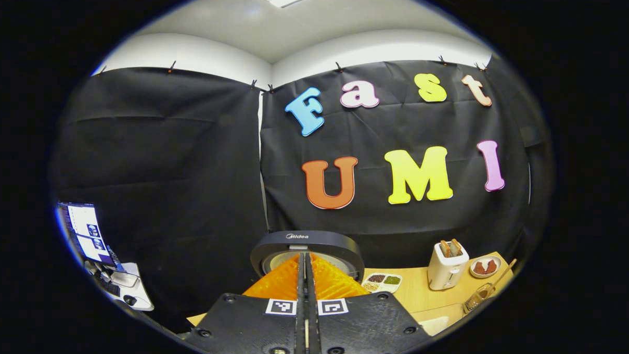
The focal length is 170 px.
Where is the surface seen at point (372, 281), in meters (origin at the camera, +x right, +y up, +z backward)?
(0.229, -0.453, -0.493)

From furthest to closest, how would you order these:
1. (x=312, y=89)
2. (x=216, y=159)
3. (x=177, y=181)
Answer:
1. (x=312, y=89)
2. (x=216, y=159)
3. (x=177, y=181)

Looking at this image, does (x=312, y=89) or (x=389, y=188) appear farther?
(x=312, y=89)

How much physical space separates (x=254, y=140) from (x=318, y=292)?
1064mm

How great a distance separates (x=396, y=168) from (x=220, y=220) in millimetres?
943

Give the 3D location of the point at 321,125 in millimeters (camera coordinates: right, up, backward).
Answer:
(41, 339, -915)

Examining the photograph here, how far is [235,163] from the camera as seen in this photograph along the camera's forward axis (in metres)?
0.880

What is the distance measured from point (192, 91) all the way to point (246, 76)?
683 mm

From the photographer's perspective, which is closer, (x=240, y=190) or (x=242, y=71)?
(x=240, y=190)

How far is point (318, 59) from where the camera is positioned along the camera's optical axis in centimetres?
113.4

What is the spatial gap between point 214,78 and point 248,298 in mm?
1164

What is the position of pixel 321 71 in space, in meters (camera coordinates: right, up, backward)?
(0.067, 0.958, -1.068)

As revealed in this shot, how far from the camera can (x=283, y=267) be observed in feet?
0.367

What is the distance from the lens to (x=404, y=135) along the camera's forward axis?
0.703 m

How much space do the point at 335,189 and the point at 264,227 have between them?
55.3 cm

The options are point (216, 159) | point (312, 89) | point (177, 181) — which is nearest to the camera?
point (177, 181)

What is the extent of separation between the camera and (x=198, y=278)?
0.561 metres

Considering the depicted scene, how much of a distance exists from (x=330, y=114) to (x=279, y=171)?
488mm

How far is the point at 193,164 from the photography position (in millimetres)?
671

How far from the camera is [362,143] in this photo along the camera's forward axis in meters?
0.805

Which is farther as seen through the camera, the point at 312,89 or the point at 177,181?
the point at 312,89

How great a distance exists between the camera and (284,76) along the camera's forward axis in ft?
4.066

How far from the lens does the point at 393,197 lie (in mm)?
700
